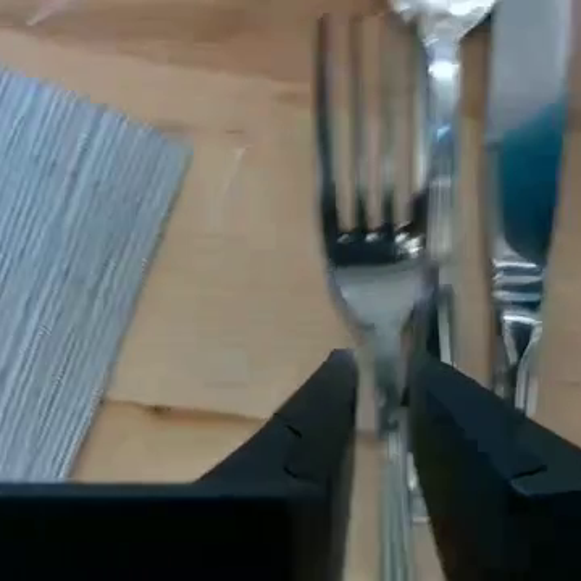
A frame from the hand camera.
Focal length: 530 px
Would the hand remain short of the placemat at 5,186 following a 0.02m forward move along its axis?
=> yes
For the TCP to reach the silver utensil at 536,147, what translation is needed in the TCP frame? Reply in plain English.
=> 0.036m to the right, 0.044m up and 0.036m forward from the fingertips.
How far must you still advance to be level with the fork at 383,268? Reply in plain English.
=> Roughly 0.029m.
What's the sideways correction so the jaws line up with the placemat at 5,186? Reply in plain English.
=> It's 0.100m to the left.
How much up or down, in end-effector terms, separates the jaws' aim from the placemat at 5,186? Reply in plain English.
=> Should be 0.033m up.
